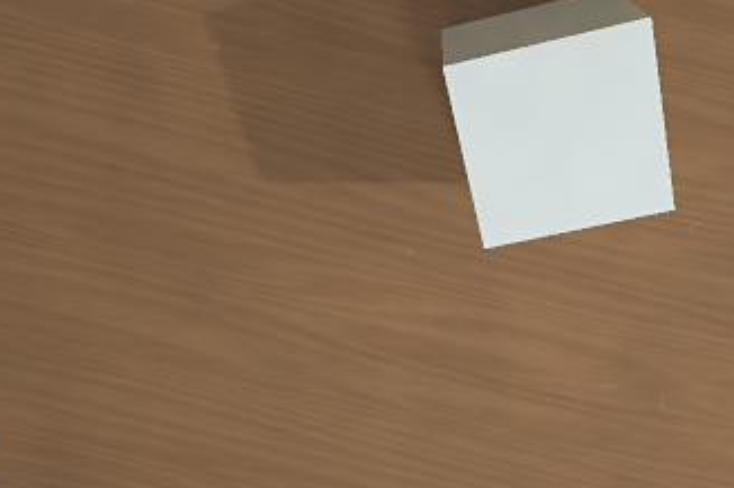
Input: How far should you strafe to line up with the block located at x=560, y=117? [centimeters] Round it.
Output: Approximately 4 centimeters right.
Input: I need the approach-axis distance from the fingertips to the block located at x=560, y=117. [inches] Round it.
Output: Roughly 4 inches ahead of the tips.
